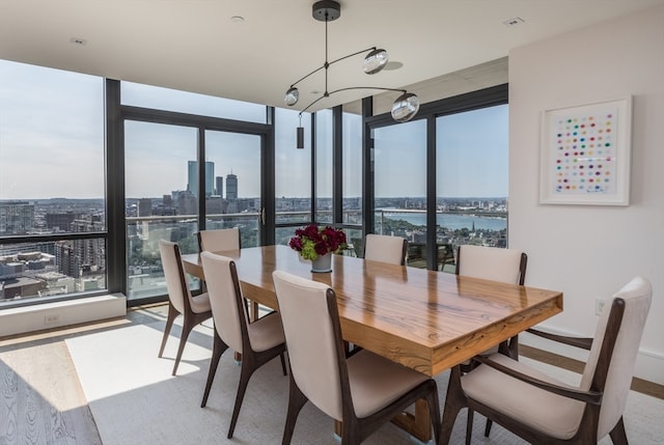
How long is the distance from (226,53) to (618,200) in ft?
10.8

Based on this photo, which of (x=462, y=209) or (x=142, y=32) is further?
(x=462, y=209)

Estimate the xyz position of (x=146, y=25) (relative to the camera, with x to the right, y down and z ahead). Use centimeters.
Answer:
(-134, -143, 288)

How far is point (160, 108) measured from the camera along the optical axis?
15.5 feet

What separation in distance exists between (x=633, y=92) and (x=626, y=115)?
0.17 m

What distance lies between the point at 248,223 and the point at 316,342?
4.22m

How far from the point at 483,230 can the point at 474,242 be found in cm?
15

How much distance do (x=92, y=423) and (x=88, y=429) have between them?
0.06 m

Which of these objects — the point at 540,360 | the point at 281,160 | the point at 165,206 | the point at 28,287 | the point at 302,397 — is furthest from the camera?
the point at 281,160

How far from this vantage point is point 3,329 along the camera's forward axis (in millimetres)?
3678

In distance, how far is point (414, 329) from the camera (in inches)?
60.4

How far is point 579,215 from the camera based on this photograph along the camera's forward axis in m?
3.12

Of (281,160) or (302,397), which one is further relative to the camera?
(281,160)

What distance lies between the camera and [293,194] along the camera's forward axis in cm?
597

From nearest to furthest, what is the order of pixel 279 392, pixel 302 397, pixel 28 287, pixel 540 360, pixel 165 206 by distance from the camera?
pixel 302 397
pixel 279 392
pixel 540 360
pixel 28 287
pixel 165 206

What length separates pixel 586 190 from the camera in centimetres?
304

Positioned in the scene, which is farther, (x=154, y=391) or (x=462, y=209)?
(x=462, y=209)

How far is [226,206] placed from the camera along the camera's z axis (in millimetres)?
5348

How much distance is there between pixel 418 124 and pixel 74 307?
4141 millimetres

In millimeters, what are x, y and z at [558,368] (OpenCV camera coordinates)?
(1690, 1090, 2971)

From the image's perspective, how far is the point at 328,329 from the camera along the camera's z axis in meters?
1.47

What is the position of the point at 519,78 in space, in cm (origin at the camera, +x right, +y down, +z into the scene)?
(161, -124, 342)

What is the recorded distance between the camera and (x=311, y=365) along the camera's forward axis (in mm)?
1612
